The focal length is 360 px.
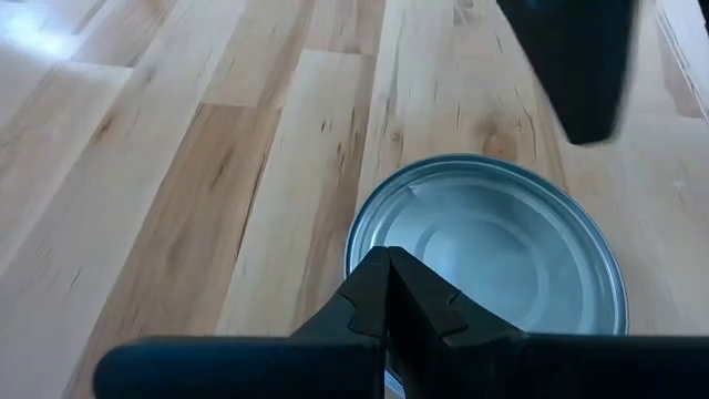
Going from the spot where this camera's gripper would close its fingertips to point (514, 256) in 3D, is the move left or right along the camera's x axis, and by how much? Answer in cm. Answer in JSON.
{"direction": "right", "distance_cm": 4.9}

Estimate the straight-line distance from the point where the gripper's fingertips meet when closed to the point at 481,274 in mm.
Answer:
46

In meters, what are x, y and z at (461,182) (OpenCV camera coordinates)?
(0.040, -0.008, 0.137)

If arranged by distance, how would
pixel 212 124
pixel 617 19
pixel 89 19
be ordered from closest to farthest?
pixel 617 19
pixel 212 124
pixel 89 19

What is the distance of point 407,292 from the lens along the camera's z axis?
78 mm

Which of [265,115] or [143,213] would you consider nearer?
[143,213]

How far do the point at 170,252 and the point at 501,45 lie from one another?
0.661 ft

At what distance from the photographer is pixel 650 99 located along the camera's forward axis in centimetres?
18.8

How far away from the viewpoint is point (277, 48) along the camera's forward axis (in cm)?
19.9

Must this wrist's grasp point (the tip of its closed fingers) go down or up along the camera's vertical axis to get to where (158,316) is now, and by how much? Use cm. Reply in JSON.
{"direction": "down", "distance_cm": 2.3}

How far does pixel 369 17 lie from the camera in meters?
0.21

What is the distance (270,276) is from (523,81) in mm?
163

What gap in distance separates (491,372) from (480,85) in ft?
0.57

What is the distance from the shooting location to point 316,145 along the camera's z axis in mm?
168

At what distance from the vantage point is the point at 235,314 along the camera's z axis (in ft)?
0.43

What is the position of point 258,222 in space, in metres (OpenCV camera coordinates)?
(-0.041, 0.008, 0.149)

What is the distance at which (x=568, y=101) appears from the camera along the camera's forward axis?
0.301 ft

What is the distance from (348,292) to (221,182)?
105 millimetres

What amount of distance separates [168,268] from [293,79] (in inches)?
4.34

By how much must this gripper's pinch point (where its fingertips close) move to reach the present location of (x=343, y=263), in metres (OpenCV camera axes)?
(-0.015, 0.005, 0.032)

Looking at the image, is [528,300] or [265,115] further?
[265,115]

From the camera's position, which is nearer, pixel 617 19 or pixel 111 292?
pixel 617 19

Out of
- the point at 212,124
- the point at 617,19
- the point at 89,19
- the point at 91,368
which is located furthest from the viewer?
the point at 89,19

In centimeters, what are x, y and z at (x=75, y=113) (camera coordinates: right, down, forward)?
(-13.8, -4.4, 17.4)

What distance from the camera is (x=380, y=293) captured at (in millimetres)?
74

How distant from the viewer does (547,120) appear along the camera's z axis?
0.589ft

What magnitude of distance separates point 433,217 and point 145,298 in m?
0.11
